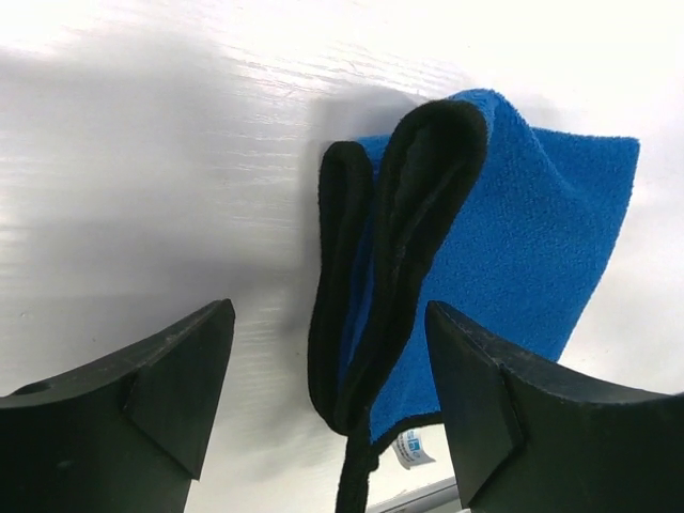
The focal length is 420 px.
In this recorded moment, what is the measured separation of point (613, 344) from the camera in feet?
1.041

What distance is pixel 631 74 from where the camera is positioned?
210mm

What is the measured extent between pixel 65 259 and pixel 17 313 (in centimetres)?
2.1

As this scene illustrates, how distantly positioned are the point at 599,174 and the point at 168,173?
0.561 feet

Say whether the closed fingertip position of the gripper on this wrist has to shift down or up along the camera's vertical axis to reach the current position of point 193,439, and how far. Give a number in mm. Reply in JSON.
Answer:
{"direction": "down", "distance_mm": 31}

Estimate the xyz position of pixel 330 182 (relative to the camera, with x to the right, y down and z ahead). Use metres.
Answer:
(-0.005, -0.028, 0.147)

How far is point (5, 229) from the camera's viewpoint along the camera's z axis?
0.364 ft

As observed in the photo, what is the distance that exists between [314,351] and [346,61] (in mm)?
108

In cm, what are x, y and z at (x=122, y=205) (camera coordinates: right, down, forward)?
(-6.6, -1.7, 12.2)

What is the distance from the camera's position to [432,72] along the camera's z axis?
0.509 feet

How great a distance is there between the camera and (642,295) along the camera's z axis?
30.9 centimetres

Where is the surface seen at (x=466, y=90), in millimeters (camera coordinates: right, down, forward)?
(48, -69, 166)

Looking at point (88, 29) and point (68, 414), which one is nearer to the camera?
point (68, 414)

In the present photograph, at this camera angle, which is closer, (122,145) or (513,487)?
(513,487)

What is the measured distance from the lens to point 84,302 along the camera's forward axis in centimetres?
12.7

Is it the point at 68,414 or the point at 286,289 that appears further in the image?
the point at 286,289

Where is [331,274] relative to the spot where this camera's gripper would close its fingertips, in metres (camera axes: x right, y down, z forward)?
(0.001, -0.012, 0.006)

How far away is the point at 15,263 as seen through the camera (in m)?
0.115

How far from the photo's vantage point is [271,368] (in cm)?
17.0

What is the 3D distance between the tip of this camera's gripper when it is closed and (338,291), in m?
0.009

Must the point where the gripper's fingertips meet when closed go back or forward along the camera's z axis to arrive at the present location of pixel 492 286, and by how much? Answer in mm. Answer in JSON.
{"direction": "forward", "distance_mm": 30}

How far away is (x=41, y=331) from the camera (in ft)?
0.407

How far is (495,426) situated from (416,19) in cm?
13.3

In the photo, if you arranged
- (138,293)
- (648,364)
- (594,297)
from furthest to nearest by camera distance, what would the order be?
(648,364), (594,297), (138,293)

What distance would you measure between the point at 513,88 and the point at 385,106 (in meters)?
0.065

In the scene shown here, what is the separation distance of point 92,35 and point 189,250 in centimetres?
6.4

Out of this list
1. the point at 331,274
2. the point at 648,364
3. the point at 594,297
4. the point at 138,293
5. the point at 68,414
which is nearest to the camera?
the point at 68,414
